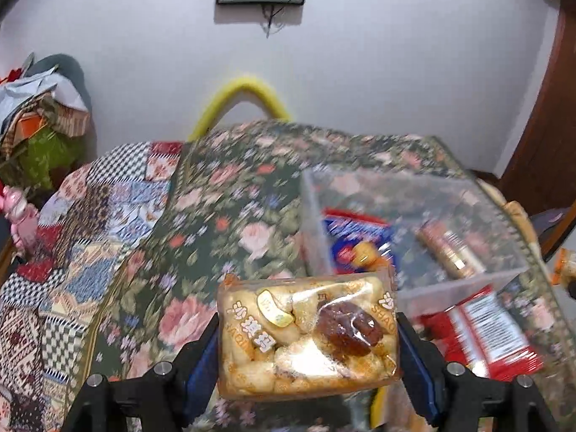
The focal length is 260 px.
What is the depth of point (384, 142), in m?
0.630
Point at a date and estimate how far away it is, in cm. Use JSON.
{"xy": [351, 328], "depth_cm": 9.4}
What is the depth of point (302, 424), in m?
0.186
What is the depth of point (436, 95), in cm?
128.0
